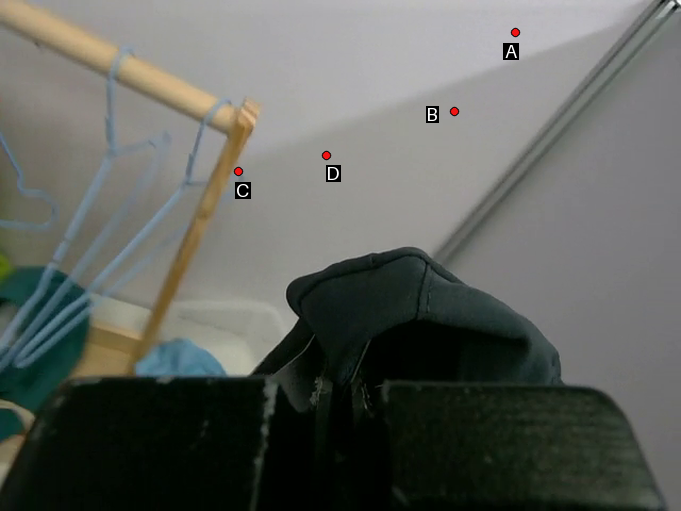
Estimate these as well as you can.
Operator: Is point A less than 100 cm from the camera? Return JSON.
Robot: {"answer": true}
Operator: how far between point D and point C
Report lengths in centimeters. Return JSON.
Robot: {"answer_cm": 16.4}
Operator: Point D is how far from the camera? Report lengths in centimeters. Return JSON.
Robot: {"answer_cm": 75.3}
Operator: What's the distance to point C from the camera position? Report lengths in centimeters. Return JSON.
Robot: {"answer_cm": 75.5}
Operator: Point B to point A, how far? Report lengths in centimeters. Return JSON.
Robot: {"answer_cm": 14.6}
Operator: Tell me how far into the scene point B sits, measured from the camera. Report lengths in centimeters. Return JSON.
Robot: {"answer_cm": 72.3}
